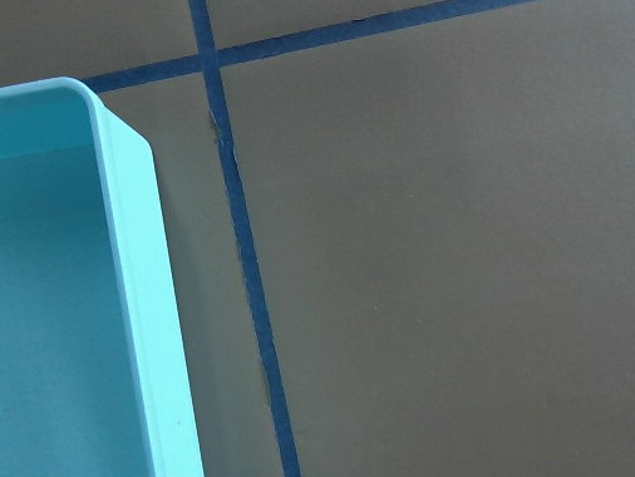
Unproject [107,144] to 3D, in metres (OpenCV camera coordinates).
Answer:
(-0.089, -0.040, 0.244)

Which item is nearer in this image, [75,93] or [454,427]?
[75,93]

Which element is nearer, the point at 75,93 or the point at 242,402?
the point at 75,93

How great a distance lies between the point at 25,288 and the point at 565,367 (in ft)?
1.069

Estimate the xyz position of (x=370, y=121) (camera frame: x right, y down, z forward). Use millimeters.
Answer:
(31, -69, 341)

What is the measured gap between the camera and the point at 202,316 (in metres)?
0.347

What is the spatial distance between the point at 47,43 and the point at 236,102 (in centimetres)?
11.8

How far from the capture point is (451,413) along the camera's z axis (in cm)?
34.7

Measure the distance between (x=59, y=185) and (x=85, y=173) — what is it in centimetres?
1.7

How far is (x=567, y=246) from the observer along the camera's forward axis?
342mm

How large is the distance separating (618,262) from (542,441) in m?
0.114

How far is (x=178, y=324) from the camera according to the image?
1.129ft

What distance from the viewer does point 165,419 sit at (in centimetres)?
27.4

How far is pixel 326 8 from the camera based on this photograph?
33.8 cm

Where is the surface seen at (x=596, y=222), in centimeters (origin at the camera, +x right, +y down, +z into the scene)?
(16.2, -0.9, 34.1)

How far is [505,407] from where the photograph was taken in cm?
34.6

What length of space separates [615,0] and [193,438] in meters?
0.349

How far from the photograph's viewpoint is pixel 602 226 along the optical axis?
341 mm

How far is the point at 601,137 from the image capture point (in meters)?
0.339

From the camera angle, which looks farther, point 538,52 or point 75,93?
point 538,52

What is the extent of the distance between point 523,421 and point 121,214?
0.258 m
